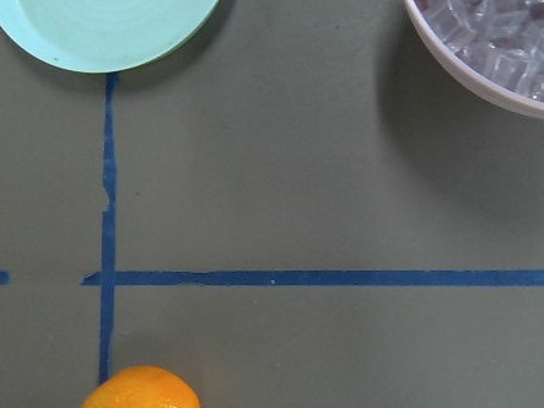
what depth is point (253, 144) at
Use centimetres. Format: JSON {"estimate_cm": 38.5}
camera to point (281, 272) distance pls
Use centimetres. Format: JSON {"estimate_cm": 37.3}
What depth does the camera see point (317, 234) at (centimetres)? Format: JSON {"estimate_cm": 37.1}
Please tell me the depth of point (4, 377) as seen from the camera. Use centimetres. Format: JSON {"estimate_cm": 40.0}
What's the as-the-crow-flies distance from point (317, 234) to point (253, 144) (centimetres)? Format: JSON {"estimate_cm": 7.4}
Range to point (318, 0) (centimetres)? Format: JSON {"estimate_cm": 38.7}
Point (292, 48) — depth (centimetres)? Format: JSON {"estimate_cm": 38.6}
